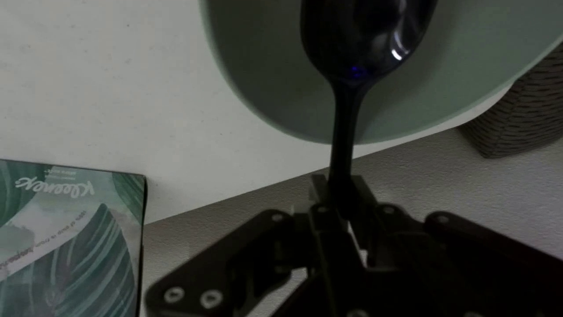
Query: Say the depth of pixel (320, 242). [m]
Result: 0.099 m
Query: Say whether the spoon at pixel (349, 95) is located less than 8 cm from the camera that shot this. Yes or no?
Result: no
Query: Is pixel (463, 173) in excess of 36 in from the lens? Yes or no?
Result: no
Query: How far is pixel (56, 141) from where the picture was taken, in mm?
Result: 223 mm
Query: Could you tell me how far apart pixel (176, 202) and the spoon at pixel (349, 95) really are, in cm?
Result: 22.1 cm
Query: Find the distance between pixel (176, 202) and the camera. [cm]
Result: 30.9 cm
